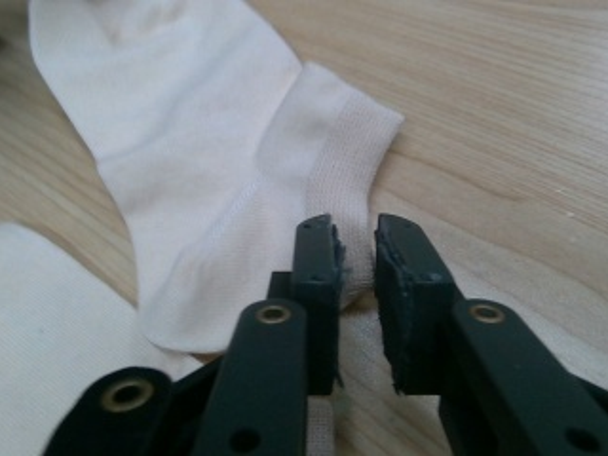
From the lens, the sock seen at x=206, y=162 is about 125 mm away.
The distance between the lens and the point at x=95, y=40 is 178 mm.
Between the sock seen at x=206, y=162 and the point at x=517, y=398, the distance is 102 mm.
